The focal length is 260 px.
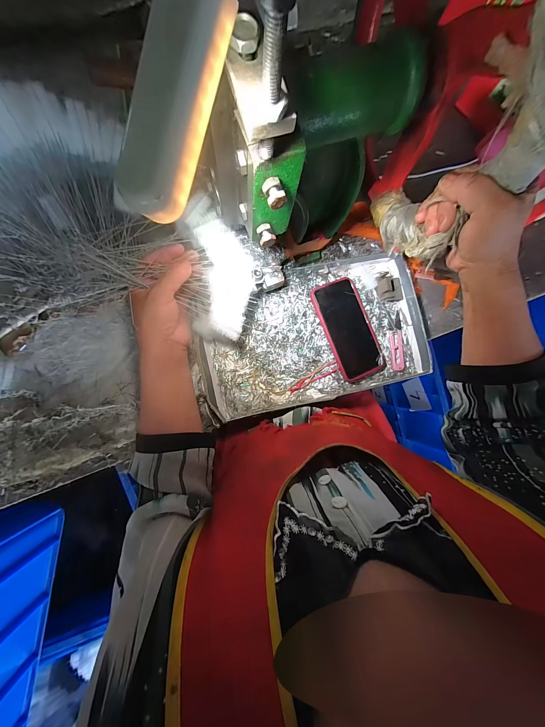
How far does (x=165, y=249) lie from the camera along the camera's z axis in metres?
0.311

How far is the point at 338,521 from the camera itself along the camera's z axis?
0.206 meters

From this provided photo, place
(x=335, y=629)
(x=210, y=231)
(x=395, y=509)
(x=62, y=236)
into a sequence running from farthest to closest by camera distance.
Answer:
(x=62, y=236)
(x=210, y=231)
(x=395, y=509)
(x=335, y=629)

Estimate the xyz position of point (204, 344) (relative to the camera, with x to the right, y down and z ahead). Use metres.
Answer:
(-0.106, -0.029, 0.412)

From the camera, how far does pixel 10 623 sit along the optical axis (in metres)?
0.463

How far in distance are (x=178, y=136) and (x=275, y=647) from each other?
25.0 centimetres

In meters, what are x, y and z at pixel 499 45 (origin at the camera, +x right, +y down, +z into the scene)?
(0.151, -0.212, 0.175)

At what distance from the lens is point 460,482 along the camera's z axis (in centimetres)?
25.9

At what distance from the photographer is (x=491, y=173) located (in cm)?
20.3

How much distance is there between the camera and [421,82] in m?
0.210

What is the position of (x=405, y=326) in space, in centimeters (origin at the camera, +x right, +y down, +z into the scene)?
(23.3, -6.5, 45.9)

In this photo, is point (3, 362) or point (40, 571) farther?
point (40, 571)

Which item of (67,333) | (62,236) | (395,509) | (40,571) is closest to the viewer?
(395,509)

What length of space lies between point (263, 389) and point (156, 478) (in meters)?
0.198

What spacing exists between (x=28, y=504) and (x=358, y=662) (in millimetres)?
726

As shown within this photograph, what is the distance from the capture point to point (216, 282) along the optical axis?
33.4cm

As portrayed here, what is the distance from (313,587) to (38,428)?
16.84 inches

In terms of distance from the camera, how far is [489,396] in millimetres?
289

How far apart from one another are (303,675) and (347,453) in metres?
0.184

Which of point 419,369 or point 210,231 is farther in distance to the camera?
point 419,369

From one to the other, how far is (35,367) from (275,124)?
0.461m

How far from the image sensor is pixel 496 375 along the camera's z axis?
0.916 ft

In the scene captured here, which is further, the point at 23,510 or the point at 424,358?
the point at 23,510
